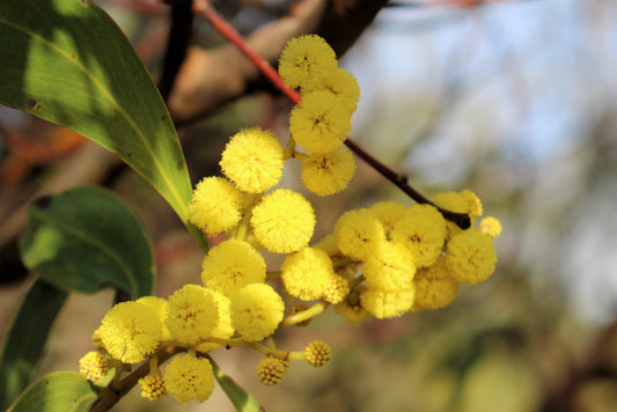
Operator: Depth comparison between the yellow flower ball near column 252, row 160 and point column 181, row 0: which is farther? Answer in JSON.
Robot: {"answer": "point column 181, row 0"}
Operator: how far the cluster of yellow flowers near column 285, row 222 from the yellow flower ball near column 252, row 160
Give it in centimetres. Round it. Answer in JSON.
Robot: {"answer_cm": 1}
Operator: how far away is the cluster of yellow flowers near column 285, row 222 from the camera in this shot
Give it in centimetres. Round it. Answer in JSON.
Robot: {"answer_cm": 10}
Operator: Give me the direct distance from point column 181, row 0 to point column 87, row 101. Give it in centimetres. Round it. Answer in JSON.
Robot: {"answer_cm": 5}
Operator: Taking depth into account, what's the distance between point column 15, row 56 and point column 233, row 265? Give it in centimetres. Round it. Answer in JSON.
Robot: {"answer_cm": 5}
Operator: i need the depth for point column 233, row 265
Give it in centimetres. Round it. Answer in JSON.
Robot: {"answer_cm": 10}
